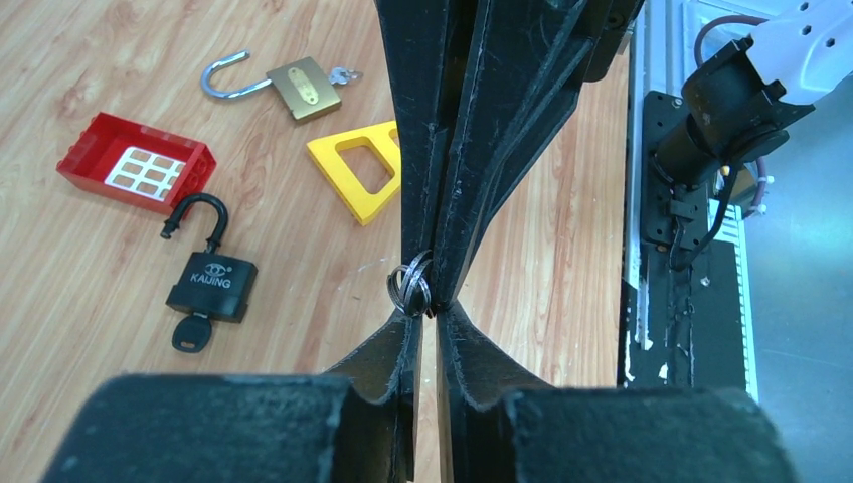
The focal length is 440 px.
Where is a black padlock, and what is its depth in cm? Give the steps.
Location: (211, 291)
Endpoints: (182, 273), (255, 268)
Apparent span = sqrt((255 - 182)**2 + (273 - 268)**2) = 73 px
Physical span ~ 5.5 cm
Depth = focal length * physical span / apparent span = 440 * 5.5 / 73 = 33.2 cm
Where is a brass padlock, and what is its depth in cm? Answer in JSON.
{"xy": [300, 81], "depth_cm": 43.7}
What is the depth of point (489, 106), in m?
0.087
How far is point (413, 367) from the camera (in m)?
0.083
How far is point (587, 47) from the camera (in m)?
0.112
